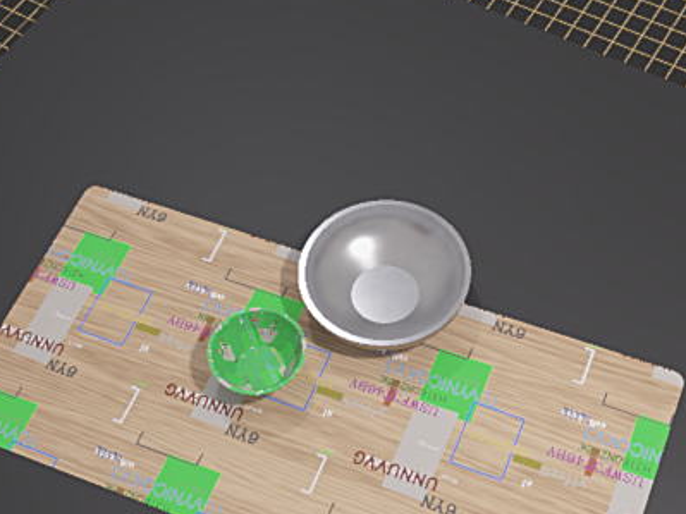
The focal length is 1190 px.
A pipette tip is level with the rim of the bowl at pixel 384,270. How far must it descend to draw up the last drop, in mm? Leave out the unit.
38
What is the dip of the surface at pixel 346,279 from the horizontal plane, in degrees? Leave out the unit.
22
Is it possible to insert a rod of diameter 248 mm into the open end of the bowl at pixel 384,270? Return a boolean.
False
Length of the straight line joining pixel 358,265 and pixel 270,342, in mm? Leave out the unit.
109
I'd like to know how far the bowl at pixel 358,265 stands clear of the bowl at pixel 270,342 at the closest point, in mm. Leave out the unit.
15
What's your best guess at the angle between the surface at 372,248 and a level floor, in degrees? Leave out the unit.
27
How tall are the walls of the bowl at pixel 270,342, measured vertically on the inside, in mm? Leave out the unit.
30
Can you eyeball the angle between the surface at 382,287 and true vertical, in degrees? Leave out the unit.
90
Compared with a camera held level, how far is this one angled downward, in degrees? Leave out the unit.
56
